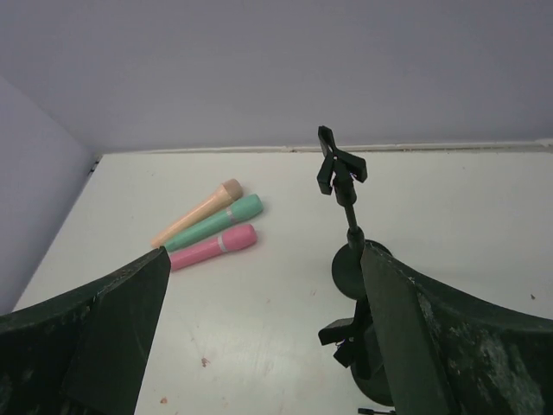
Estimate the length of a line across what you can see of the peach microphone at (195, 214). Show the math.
Actual size: about 23.4 cm
Edge pixels: (152, 246), (239, 184)
Size in pixels = sqrt((239 - 152)^2 + (246 - 184)^2) = 107 px
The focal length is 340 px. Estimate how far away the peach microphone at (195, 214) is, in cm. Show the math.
Depth = focal length * actual size / size in pixels = 340 * 23.4 / 107 = 74.4 cm
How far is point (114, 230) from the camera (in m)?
0.828
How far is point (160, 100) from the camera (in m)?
0.768
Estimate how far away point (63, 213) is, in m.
0.952
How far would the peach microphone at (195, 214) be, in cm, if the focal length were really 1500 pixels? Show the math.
Depth = focal length * actual size / size in pixels = 1500 * 23.4 / 107 = 328.0 cm
